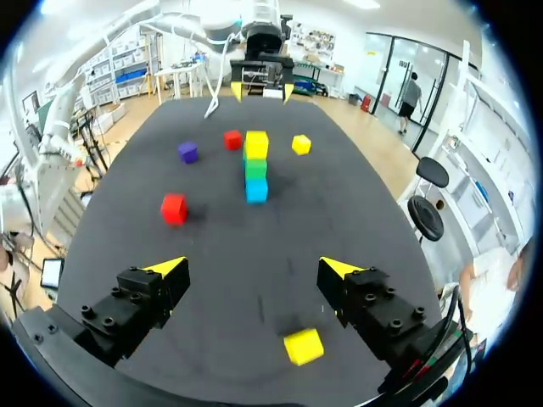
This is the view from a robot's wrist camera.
Query: If I'm looking through this camera, how far away is the point at (203, 117)?
Result: I'd say 0.500 metres.
Query: If I'm looking through this camera, how far away is the point at (252, 124)?
Result: I'd say 0.485 metres.
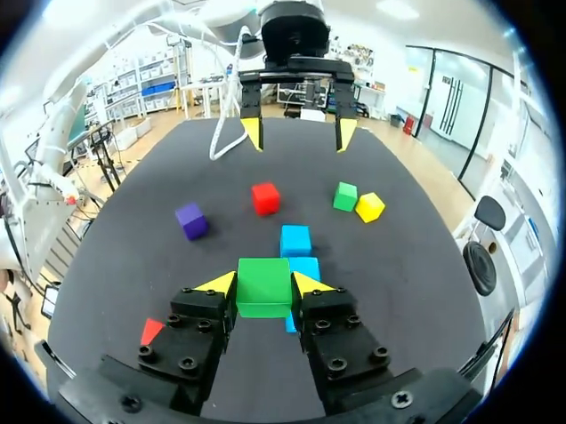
Query: If I'm looking through this camera, how far away is the point at (207, 142)?
Result: I'd say 0.410 metres.
Query: If I'm looking through this camera, how far away is the point at (131, 124)?
Result: I'd say 2.102 metres.
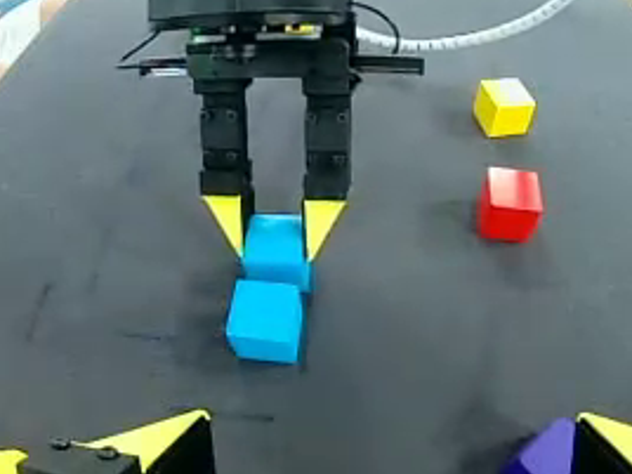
Query: If I'm looking through this camera, how far away is the point at (24, 418)?
Result: I'd say 0.226 metres.
Query: If I'm looking through this camera, how far away is the point at (64, 8)?
Result: I'd say 0.495 metres.
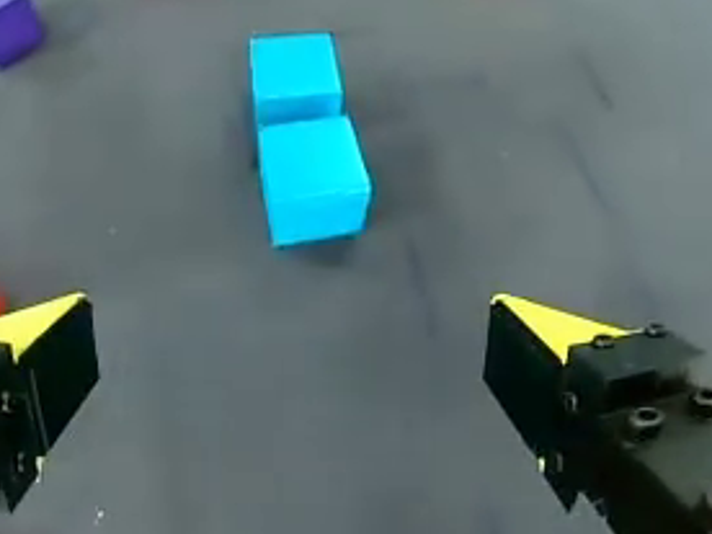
Query: If I'm looking through this camera, how far away is the point at (119, 181)?
Result: I'd say 0.186 metres.
Query: If I'm looking through this camera, how far away is the point at (380, 442)?
Result: I'd say 0.160 metres.
